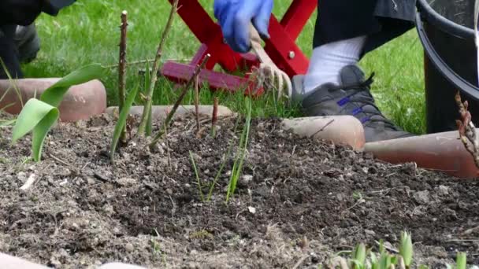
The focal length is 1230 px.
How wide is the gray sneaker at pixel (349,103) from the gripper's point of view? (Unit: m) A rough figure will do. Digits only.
0.1
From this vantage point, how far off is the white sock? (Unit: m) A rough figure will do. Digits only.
2.5
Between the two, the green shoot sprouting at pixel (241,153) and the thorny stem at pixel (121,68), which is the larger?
thorny stem
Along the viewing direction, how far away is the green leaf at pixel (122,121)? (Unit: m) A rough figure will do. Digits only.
1.8
